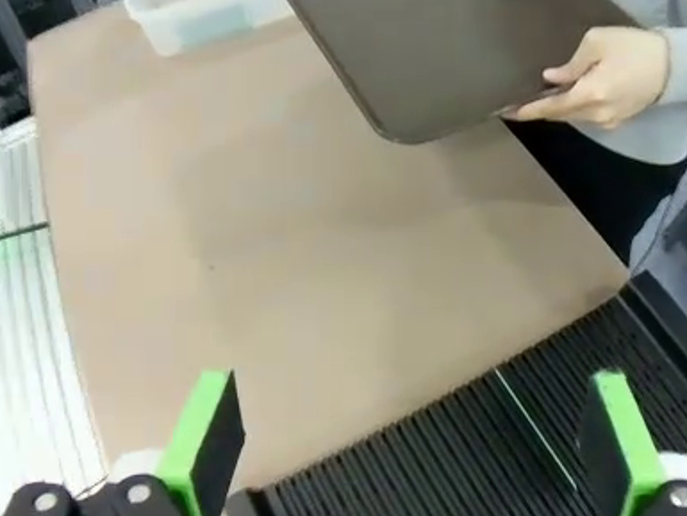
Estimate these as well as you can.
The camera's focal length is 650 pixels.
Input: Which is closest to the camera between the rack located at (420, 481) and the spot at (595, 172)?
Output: the rack located at (420, 481)
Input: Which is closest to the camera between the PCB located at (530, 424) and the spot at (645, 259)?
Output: the PCB located at (530, 424)
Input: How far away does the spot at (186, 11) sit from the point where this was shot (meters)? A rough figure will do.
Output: Around 0.87 meters.
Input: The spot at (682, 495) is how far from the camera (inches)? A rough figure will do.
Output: About 3 inches from the camera.
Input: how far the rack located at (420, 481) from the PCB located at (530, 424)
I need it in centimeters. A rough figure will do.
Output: Roughly 12 centimeters in a straight line.
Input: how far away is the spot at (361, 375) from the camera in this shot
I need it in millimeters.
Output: The spot at (361, 375) sits about 648 millimeters away.
